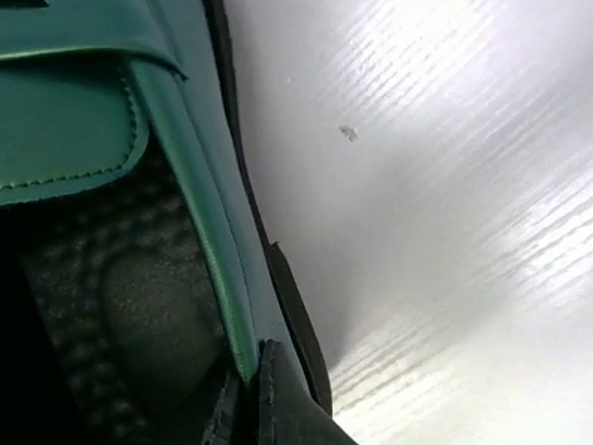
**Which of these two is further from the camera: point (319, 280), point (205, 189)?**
Given point (319, 280) and point (205, 189), the farther one from the lens is point (319, 280).

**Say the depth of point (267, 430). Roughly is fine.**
Seen from the camera, point (267, 430) lies at a depth of 3 inches.

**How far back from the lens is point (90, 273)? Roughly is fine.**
Point (90, 273) lies at roughly 7 inches from the camera.

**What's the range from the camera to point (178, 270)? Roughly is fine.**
The depth at point (178, 270) is 7 inches.

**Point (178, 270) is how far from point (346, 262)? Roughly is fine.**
distance from point (346, 262) to point (178, 270) is roughly 3 inches

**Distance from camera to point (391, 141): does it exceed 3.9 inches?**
Yes

